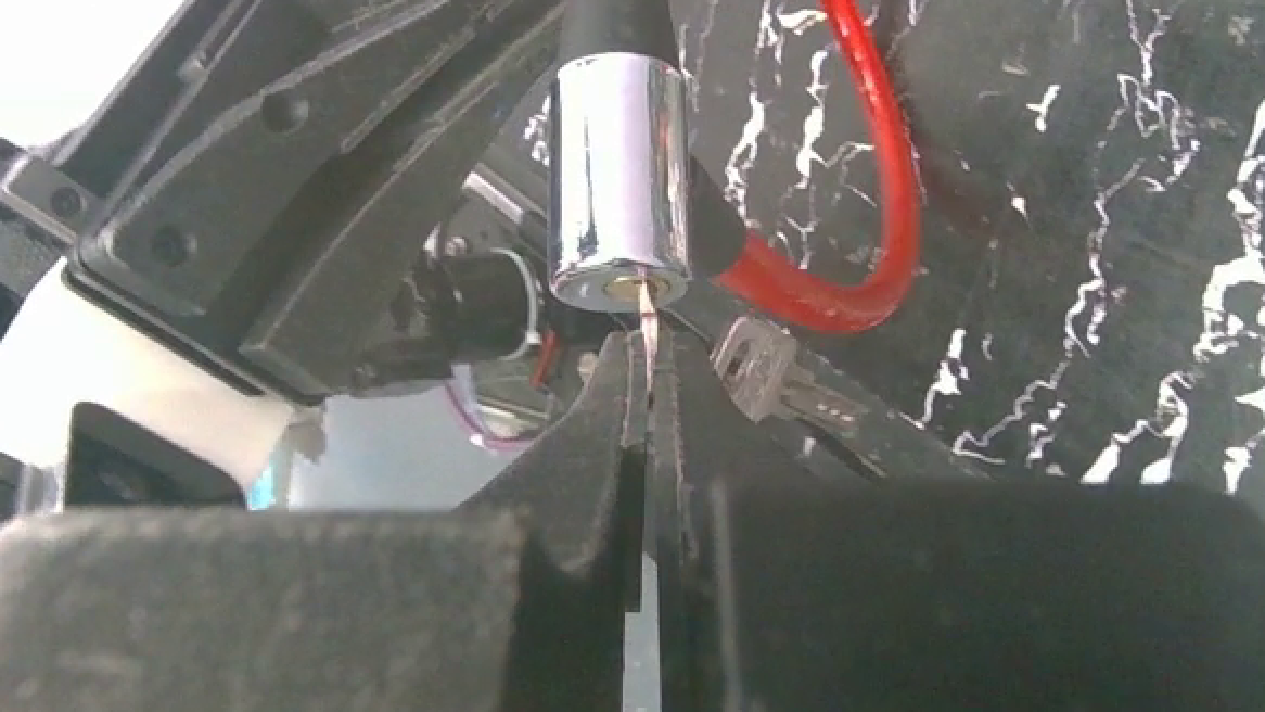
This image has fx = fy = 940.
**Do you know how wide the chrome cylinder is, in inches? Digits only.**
0.9

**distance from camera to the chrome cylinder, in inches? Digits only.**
6.2

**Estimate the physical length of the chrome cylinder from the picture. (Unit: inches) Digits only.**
1.7

